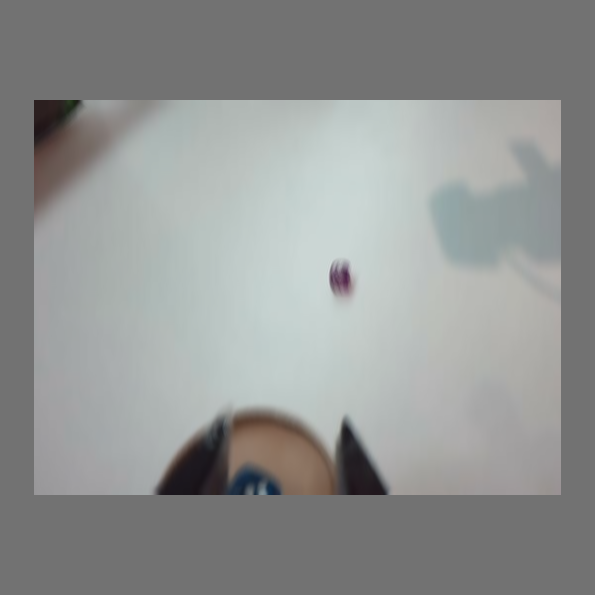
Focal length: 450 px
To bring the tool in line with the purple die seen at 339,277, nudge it right.
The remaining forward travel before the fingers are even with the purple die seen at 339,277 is 7 inches.
